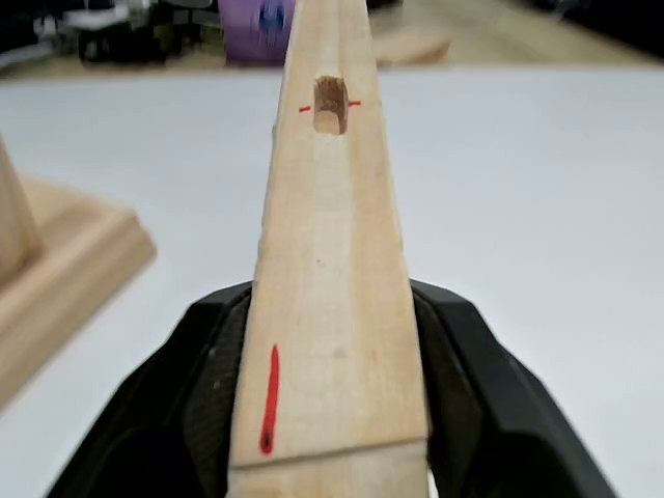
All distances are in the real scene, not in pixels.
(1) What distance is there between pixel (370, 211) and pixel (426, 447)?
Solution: approximately 0.062 m
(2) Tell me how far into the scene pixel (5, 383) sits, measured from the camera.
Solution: approximately 0.108 m
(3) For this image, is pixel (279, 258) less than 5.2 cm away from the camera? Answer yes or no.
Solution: no
